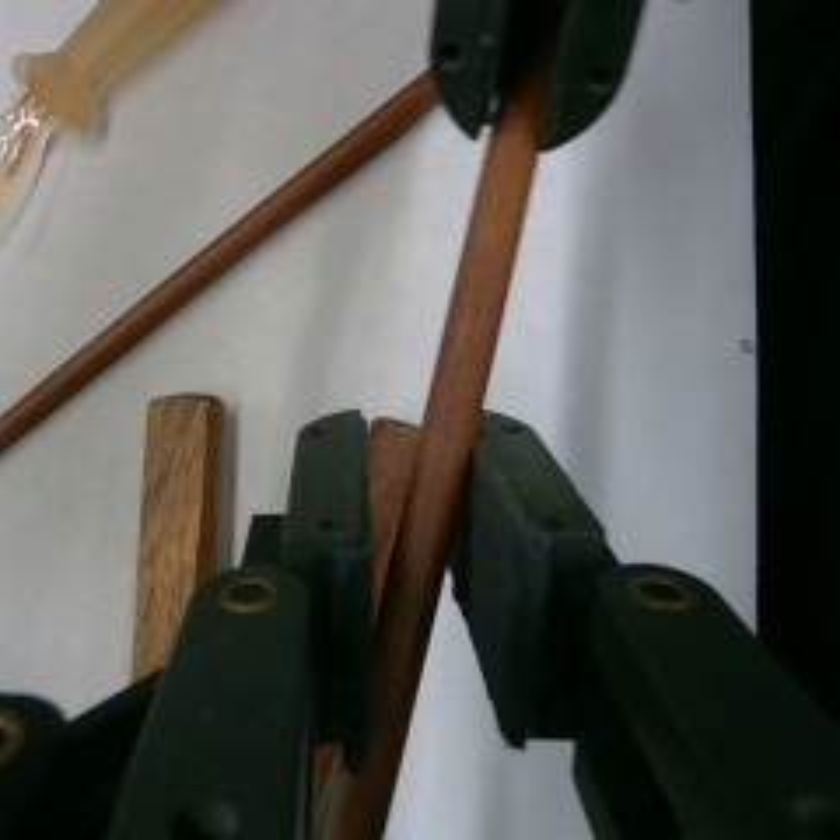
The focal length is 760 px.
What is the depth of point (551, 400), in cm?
15.9
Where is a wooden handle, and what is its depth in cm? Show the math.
Position in the image: (183, 418)
Edges: (143, 535), (216, 539)
Size in pixels = √((216 − 143)² + (539 − 535)²) = 73 px
True size ≈ 1.5 cm
Distance from the camera = focal length × true size / size in pixels = 760 × 1.5 / 73 = 15.6 cm
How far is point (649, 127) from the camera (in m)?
0.174
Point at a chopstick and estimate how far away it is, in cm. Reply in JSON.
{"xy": [379, 131], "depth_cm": 18.0}
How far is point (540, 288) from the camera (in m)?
0.166
